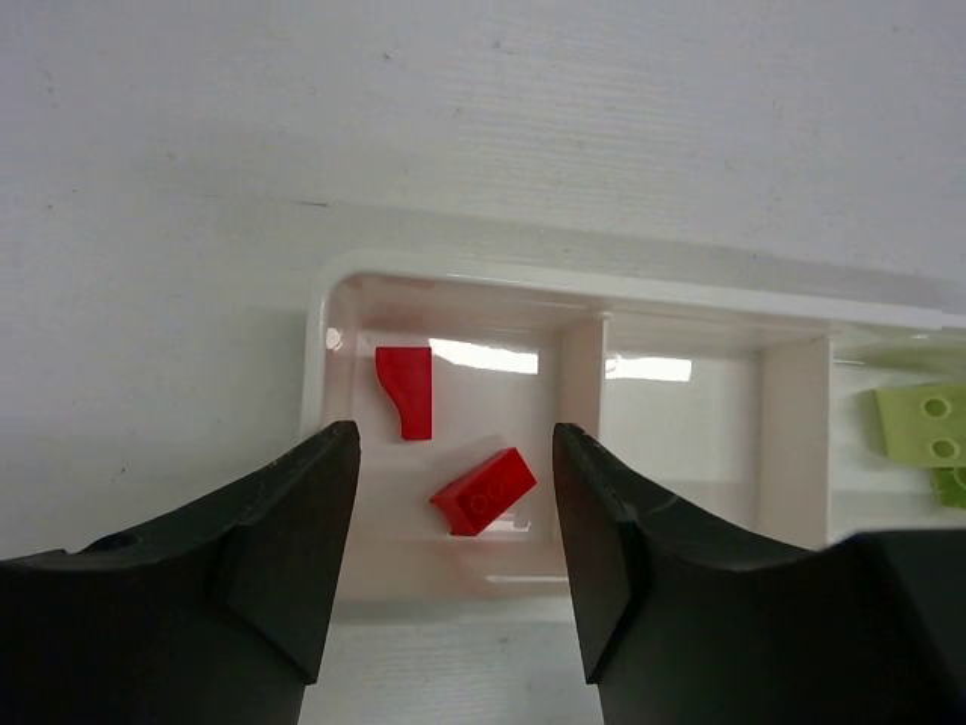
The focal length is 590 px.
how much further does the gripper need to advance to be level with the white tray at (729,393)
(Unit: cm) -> 6.3 centimetres
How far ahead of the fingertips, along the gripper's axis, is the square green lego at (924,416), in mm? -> 48 millimetres
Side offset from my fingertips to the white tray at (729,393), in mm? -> Right: 106 millimetres
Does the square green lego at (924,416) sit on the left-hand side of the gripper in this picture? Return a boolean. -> False
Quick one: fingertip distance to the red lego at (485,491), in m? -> 0.061 metres
